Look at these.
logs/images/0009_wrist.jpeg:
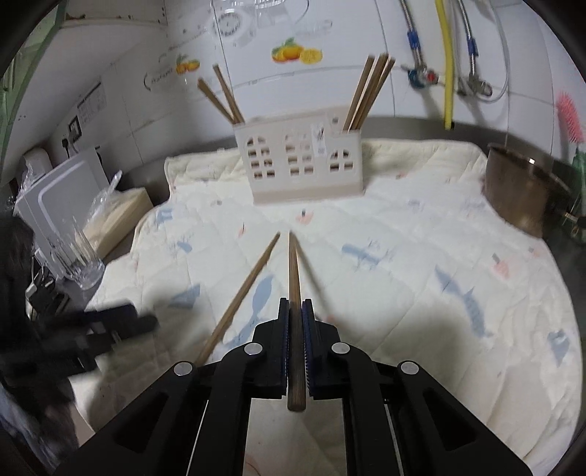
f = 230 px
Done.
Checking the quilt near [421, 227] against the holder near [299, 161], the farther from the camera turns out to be the holder.
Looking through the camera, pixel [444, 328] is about 5.9 inches away.
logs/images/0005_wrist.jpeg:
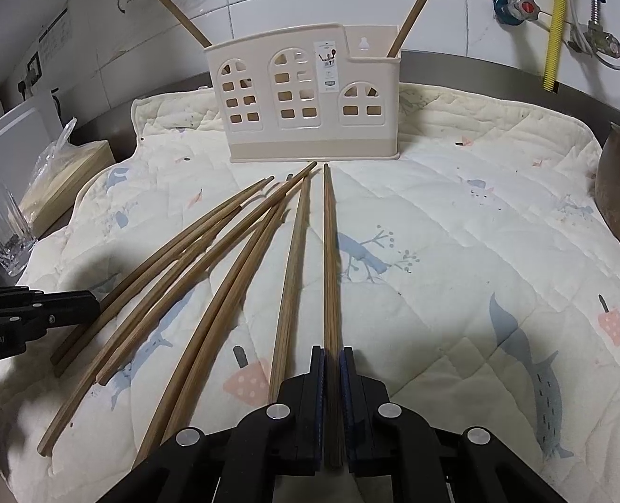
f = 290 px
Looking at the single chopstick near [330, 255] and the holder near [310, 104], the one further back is the holder.
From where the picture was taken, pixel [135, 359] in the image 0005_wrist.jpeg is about 5.3 inches away.
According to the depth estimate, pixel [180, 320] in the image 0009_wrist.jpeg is 8.3 inches from the camera.
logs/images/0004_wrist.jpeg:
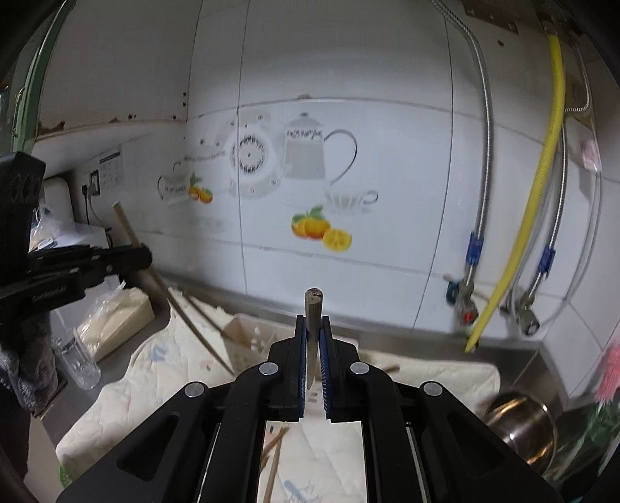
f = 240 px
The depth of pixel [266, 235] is 16.0 inches.
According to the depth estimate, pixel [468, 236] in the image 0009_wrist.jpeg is 8.9 inches from the camera.
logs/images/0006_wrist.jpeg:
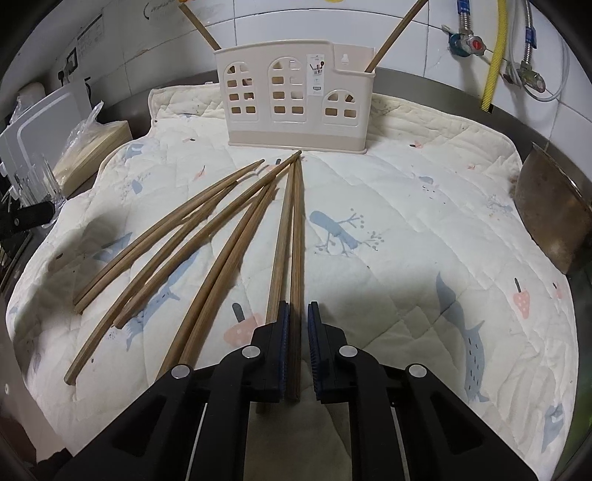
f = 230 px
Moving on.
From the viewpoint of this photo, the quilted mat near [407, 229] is 6.7 inches away.
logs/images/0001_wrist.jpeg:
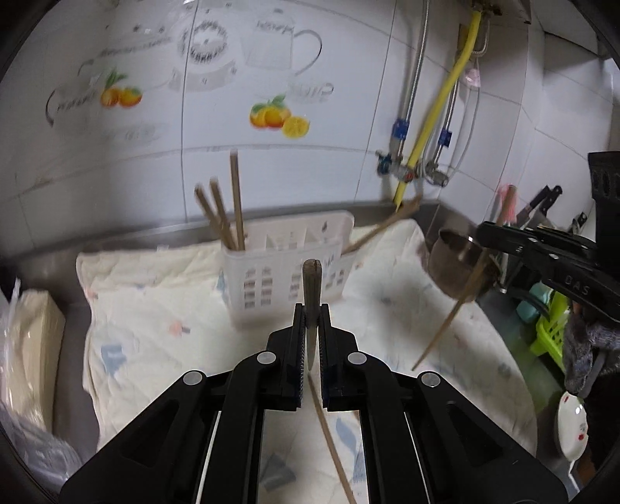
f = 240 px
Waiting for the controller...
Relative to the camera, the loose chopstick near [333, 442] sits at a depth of 8.3 inches.
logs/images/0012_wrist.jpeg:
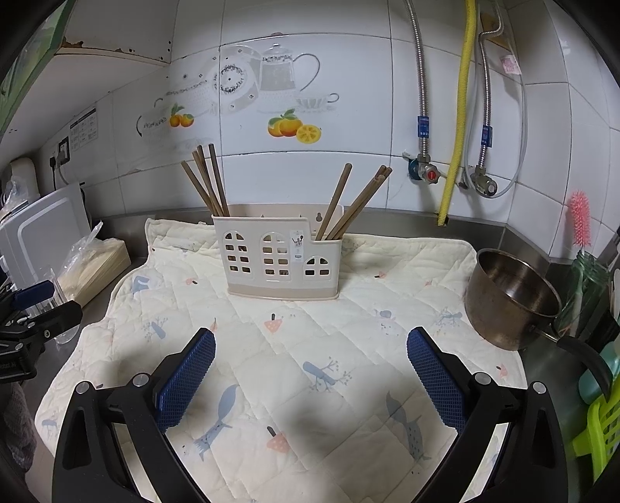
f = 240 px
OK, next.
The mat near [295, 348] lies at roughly 11.8 inches from the camera.
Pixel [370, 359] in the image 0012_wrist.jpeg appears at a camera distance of 11.1 inches.
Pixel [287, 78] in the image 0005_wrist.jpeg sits 9.5 inches from the camera.
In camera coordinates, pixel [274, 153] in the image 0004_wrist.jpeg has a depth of 13.4 inches.
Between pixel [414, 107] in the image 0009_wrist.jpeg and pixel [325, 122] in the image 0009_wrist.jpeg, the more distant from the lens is pixel [414, 107] in the image 0009_wrist.jpeg.
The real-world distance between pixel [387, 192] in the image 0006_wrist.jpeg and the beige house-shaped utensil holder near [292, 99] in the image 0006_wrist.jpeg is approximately 6.0 inches.
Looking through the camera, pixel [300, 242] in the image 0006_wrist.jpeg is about 6.3 inches away.
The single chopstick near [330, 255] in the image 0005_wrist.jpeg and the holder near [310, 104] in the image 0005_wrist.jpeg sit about 6.6 inches from each other.
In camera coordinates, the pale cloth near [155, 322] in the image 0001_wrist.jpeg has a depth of 11.5 inches.
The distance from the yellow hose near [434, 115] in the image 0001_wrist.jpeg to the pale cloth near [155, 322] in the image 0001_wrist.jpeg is 24.7 inches.
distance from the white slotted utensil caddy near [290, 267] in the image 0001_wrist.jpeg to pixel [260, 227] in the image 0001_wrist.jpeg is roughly 2.8 inches
